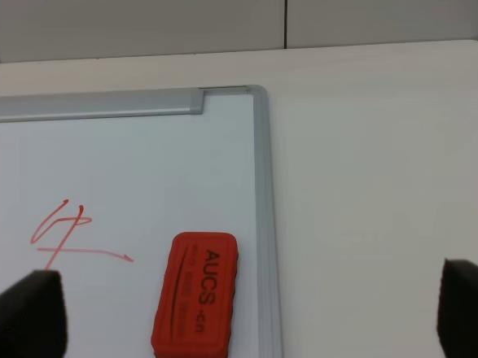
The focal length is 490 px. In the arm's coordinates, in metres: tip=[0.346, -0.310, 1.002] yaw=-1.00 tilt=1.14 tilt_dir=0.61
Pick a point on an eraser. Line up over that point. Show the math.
Eraser: pixel (196, 294)
Going straight down, the gripper lands: below the picture
Error right in the picture ≈ -0.045 m
Error up in the picture ≈ 0.128 m
Picture right, in the arm's axes = (cos(yaw), sin(yaw)) = (cos(-1.00), sin(-1.00)) = (0.540, -0.841)
Picture up, in the arm's axes = (-sin(yaw), cos(yaw)) = (0.841, 0.540)
Move = error right * picture right + error up * picture up = -0.045 * (0.540, -0.841) + 0.128 * (0.841, 0.540) = (0.083, 0.107) m
New position = tip + move = (0.346, -0.310) + (0.083, 0.107) = (0.429, -0.203) m
Distance to move = sqrt(0.083^2 + 0.107^2) = 0.135 m
Lined up before the move (within 0.02 m)? 0.135 >= 0.02, so no
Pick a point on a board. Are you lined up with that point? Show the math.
Board: pixel (139, 163)
Going straight down, the gripper lands: below the picture
Error right in the picture ≈ -0.114 m
Error up in the picture ≈ 0.294 m
Picture right, in the arm's axes = (cos(yaw), sin(yaw)) = (cos(-1.00), sin(-1.00)) = (0.540, -0.841)
Picture up, in the arm's axes = (-sin(yaw), cos(yaw)) = (0.841, 0.540)
Move = error right * picture right + error up * picture up = -0.114 * (0.540, -0.841) + 0.294 * (0.841, 0.540) = (0.186, 0.255) m
New position = tip + move = (0.346, -0.310) + (0.186, 0.255) = (0.532, -0.055) m
Distance to move = sqrt(0.186^2 + 0.255^2) = 0.316 m
Lined up (within 0.02 m)? 0.316 >= 0.02, so no
